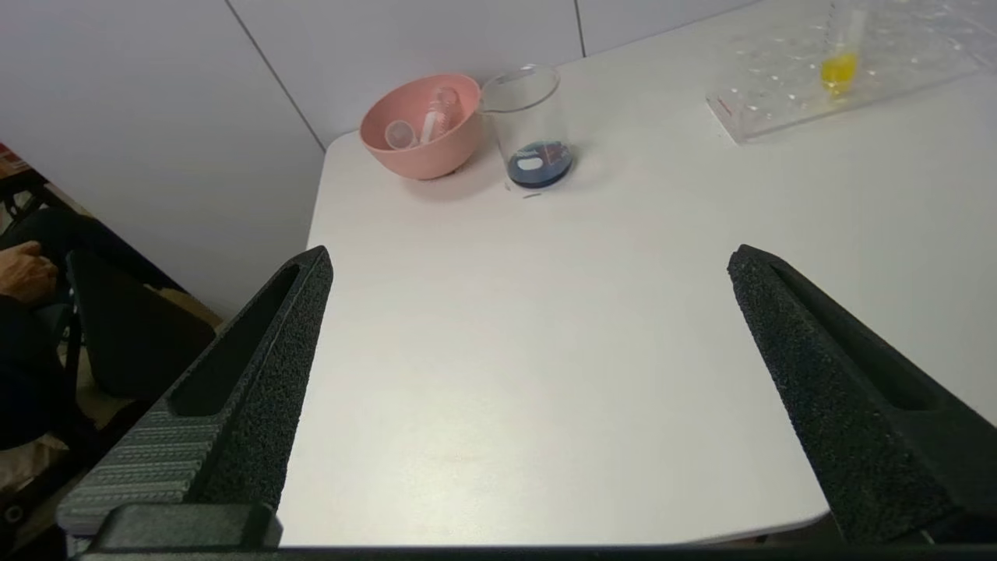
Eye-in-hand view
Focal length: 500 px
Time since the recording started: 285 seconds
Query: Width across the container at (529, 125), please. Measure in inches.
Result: roughly 2.9in
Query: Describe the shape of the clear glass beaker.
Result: Cylindrical, with an open top
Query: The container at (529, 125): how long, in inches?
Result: roughly 5.2in
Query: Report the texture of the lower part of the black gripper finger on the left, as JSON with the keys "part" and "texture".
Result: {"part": "lower left gripper finger", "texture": "ridged"}
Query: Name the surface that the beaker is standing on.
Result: A white tabletop
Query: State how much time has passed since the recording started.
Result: 285 seconds have passed since the recording started.
